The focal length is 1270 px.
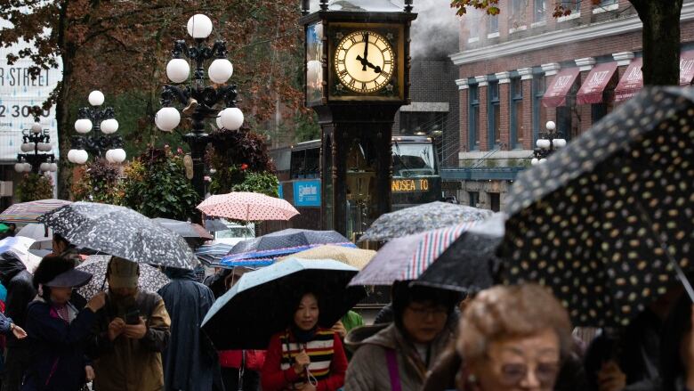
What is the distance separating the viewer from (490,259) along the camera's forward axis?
3.80m

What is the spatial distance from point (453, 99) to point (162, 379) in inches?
2118

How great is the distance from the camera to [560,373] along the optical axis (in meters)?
3.79

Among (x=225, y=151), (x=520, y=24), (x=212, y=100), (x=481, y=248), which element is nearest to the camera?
(x=481, y=248)

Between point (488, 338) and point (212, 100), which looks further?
point (212, 100)

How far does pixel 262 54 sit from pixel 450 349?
42348mm

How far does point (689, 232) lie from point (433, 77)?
58.0 m

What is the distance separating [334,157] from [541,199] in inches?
384

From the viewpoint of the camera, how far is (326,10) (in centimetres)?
1288

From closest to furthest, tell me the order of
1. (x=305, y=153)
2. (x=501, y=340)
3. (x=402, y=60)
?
(x=501, y=340), (x=402, y=60), (x=305, y=153)

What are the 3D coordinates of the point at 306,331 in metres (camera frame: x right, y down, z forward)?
(-0.22, 0.73, 6.86)

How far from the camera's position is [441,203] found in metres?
7.11

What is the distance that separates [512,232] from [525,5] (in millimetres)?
44813

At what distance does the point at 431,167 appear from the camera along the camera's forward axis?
3775cm

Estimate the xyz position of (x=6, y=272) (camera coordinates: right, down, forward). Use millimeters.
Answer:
(-3032, 690, 11352)

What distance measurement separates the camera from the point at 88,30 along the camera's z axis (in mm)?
28438

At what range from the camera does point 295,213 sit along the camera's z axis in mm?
16781

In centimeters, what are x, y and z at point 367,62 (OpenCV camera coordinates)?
(21, -135, 1293)

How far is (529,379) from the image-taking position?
3.30 m

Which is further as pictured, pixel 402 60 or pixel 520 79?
pixel 520 79

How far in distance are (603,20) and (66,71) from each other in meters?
21.6

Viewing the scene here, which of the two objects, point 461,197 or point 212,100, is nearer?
point 212,100

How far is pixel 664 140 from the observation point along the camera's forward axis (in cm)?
345
